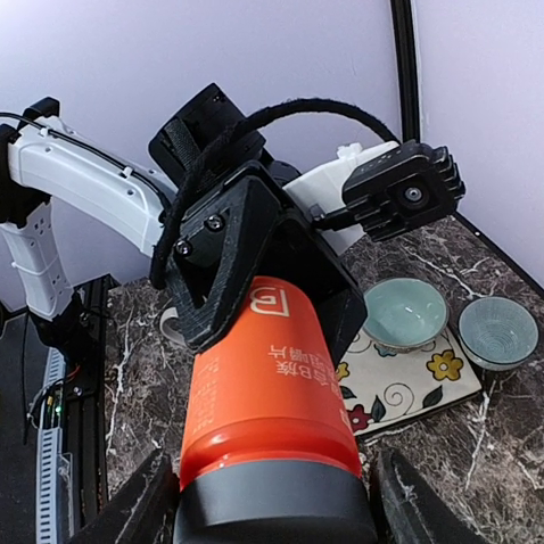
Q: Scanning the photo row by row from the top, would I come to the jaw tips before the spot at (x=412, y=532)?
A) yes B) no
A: A) yes
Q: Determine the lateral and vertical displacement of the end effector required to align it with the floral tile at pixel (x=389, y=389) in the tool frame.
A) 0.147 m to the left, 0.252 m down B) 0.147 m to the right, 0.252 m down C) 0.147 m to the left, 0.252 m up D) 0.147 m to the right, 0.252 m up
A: B) 0.147 m to the right, 0.252 m down
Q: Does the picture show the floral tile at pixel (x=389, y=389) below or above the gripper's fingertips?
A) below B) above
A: B) above
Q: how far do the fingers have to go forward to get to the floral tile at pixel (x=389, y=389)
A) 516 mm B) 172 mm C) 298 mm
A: C) 298 mm
